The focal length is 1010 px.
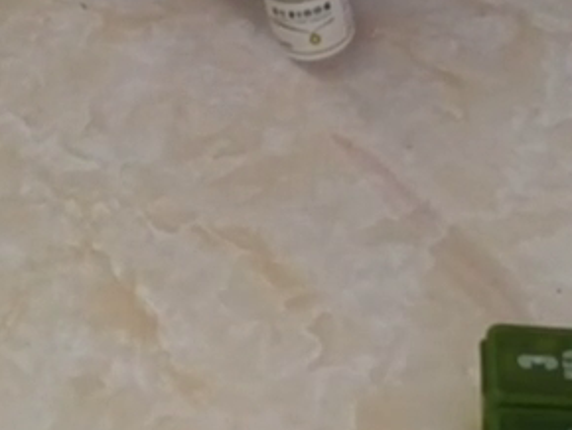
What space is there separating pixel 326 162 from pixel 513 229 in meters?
0.079

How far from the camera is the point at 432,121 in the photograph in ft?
1.358

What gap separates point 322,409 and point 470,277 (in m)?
0.076

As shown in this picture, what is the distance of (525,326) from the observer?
1.004 feet

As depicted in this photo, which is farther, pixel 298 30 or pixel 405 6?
pixel 405 6

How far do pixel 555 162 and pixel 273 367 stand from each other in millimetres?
146

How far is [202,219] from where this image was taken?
1.241 ft

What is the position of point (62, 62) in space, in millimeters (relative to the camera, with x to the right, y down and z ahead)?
(-103, -70, 451)

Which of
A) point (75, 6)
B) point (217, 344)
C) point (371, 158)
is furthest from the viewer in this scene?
point (75, 6)

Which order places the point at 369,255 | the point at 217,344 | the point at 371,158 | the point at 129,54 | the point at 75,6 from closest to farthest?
the point at 217,344
the point at 369,255
the point at 371,158
the point at 129,54
the point at 75,6

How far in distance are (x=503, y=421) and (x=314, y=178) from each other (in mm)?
140

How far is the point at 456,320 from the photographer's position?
34.0 cm

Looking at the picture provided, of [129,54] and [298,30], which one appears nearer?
[298,30]

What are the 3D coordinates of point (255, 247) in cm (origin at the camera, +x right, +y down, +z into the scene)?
(-1.1, 1.2, 36.7)

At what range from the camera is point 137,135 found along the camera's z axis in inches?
16.27

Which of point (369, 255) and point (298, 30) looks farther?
point (298, 30)

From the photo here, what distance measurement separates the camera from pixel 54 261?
36.5 centimetres

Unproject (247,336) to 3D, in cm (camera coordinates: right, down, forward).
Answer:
(-1.3, 4.1, 33.9)

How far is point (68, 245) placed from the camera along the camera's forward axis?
370mm

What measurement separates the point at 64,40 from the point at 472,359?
250 mm

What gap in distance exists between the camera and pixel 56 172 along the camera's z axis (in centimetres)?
39.9

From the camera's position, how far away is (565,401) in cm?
28.7

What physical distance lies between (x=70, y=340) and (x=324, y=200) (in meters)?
0.110
